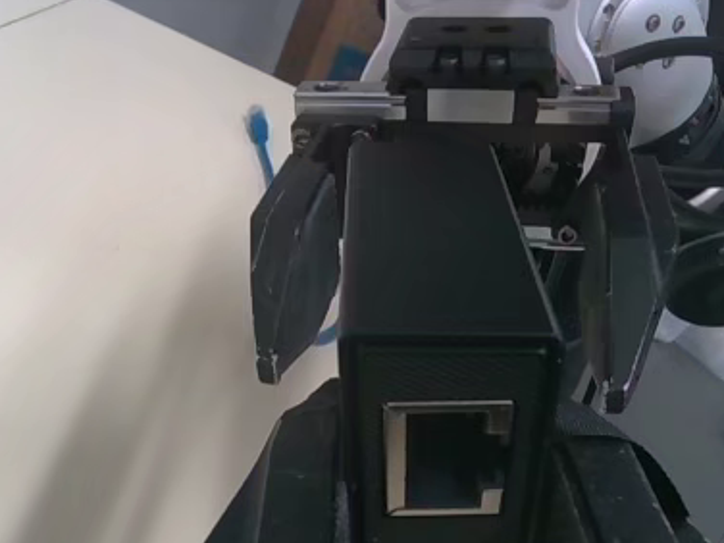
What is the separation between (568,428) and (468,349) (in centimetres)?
1.8

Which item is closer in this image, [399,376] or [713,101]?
[399,376]

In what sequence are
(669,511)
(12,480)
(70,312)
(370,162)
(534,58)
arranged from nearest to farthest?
(669,511) < (370,162) < (534,58) < (12,480) < (70,312)

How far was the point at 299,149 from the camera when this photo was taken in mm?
172

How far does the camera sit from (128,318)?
1.066 feet

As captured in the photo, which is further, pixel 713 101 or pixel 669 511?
pixel 713 101

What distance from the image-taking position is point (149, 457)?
0.888 feet

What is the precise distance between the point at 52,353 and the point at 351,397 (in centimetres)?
24.7

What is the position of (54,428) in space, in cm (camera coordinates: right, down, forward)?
(-10.7, 5.5, 26.1)

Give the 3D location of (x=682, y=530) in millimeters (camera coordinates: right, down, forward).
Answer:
(29, 23, 65)

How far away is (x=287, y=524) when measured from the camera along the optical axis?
2.60 inches

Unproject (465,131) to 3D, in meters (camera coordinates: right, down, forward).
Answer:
(0.022, -0.030, 0.169)

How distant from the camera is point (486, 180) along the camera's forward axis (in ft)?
0.350

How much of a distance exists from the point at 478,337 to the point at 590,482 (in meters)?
0.017

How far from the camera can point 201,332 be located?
0.342m

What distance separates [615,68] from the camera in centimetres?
24.9

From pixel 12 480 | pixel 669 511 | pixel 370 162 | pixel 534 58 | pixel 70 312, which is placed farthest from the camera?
pixel 70 312

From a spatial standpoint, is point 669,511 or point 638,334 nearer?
point 669,511

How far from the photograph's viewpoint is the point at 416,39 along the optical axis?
17.6cm

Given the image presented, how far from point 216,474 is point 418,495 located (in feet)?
0.718

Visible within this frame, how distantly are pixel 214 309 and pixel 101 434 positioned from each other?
4.06 inches

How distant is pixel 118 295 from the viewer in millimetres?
334

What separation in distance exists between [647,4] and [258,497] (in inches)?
9.25
